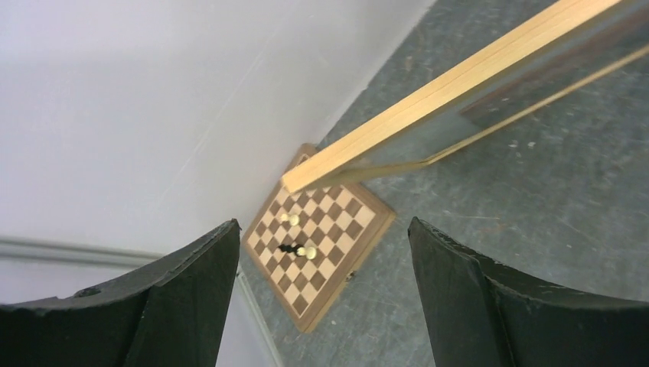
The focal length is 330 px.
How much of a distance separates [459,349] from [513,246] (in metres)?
0.443

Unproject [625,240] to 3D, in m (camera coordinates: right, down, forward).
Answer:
(0.363, 0.068, 0.403)

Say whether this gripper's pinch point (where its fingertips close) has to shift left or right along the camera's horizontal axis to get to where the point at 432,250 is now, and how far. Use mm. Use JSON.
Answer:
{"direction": "right", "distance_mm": 38}

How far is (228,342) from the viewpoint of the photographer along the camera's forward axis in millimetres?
702

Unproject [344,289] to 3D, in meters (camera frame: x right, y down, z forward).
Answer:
(0.026, 0.197, 0.624)

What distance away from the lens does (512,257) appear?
0.472 metres

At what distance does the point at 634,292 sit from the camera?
387 millimetres

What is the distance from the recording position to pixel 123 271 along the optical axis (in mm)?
670

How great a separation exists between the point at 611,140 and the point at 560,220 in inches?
4.92

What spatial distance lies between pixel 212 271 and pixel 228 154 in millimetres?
596

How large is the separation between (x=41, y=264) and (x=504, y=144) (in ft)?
2.647

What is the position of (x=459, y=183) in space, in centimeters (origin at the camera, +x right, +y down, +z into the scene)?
(21.4, -0.3, 54.7)

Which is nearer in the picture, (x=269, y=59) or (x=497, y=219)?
(x=497, y=219)

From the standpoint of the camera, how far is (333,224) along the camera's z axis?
0.649m

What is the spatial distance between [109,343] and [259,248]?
0.715 meters

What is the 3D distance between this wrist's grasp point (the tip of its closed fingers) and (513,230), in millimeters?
429

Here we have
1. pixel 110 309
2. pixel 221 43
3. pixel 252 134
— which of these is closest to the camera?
pixel 110 309

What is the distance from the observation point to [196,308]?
9.8cm

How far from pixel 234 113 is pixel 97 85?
21.6cm

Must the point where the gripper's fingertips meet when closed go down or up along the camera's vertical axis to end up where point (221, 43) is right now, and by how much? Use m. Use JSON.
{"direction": "up", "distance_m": 0.250}

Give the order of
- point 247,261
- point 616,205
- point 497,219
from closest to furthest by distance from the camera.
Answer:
point 616,205 < point 497,219 < point 247,261

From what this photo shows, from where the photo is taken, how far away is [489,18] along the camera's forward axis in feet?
1.954

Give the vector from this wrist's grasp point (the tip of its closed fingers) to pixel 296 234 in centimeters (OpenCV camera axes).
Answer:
(-6.8, 8.5, 55.0)

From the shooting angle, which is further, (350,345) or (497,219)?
(350,345)

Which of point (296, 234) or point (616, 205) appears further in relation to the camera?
point (296, 234)

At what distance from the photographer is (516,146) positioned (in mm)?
508

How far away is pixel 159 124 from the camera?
56.7 cm
